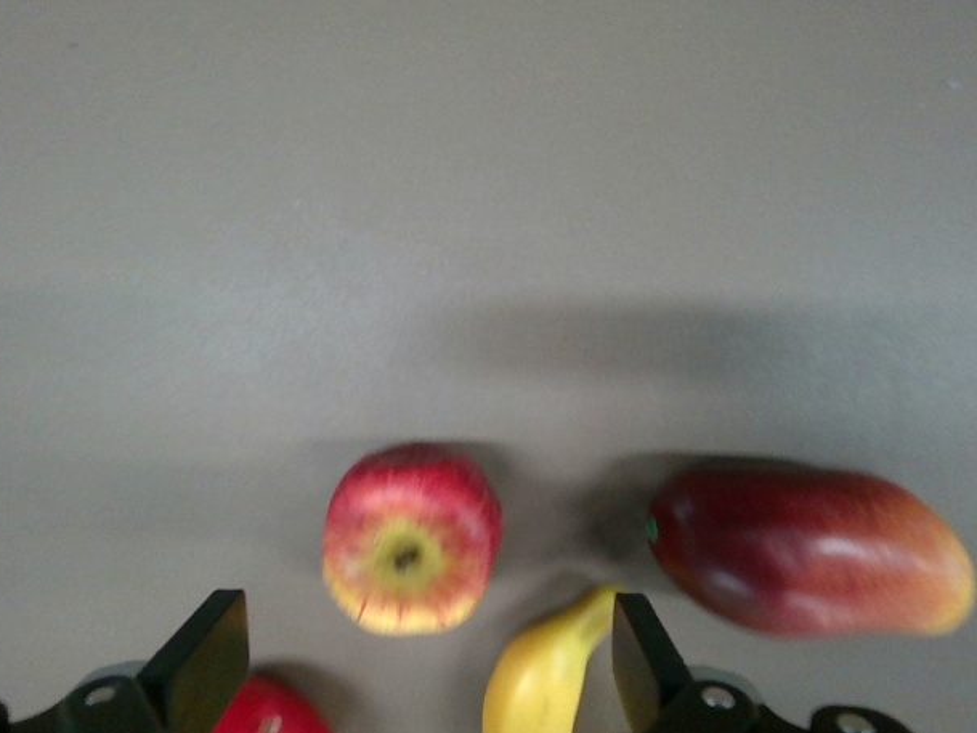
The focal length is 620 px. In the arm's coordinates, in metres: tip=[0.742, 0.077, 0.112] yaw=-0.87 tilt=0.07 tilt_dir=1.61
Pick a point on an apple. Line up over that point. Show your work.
Apple: at (413, 539)
Going straight down, the gripper lands at: (448, 561)
Error right in the image ≈ -0.013 m
Error up in the image ≈ 0.008 m
Image right, in the arm's axes = (cos(yaw), sin(yaw)) = (cos(-0.87), sin(-0.87)) = (0.645, -0.764)
Image up, in the arm's axes = (-sin(yaw), cos(yaw)) = (0.764, 0.645)
Move = error right × image right + error up × image up = -0.013 × (0.645, -0.764) + 0.008 × (0.764, 0.645) = (-0.002, 0.015) m
New position = tip + move = (0.742, 0.077) + (-0.002, 0.015) = (0.740, 0.092) m
Length of the move = √((-0.002)² + 0.015²) = 0.015 m
Already lined up (within 0.02 m)? 0.015 < 0.02, so yes
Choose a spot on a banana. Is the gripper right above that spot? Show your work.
Banana: at (552, 698)
Going straight down, the gripper lands at: (448, 561)
Error right in the image ≈ 0.038 m
Error up in the image ≈ -0.068 m
Image right, in the arm's axes = (cos(yaw), sin(yaw)) = (cos(-0.87), sin(-0.87)) = (0.645, -0.764)
Image up, in the arm's axes = (-sin(yaw), cos(yaw)) = (0.764, 0.645)
Move = error right × image right + error up × image up = 0.038 × (0.645, -0.764) + (-0.068) × (0.764, 0.645) = (-0.027, -0.073) m
New position = tip + move = (0.742, 0.077) + (-0.027, -0.073) = (0.715, 0.004) m
Length of the move = √((-0.027)² + (-0.073)²) = 0.078 m
Lined up (within 0.02 m)? 0.078 ≥ 0.02, so no
